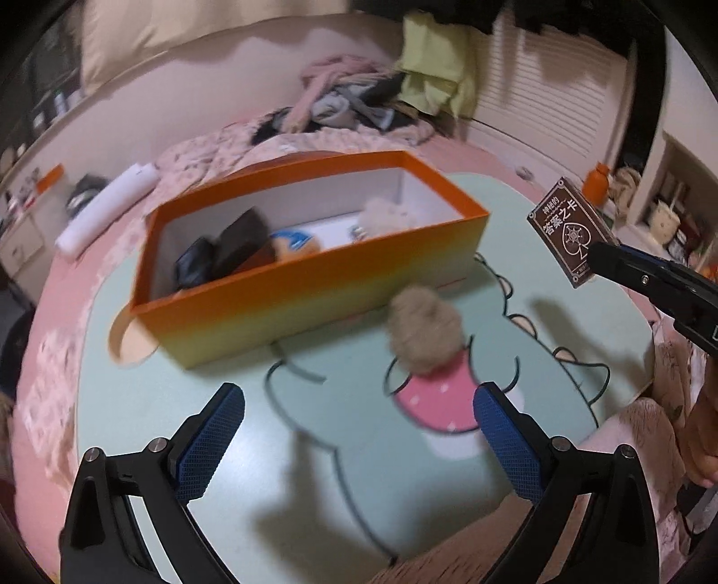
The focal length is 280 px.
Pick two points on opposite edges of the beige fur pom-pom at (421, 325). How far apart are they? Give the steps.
Real span ≈ 5.3 cm
Endpoints: (402, 291), (443, 365)
Apparent span = √((443 - 402)² + (365 - 291)²) = 85 px
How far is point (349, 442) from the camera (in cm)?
14.5
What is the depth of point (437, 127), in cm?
94.9
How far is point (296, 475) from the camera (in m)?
0.131
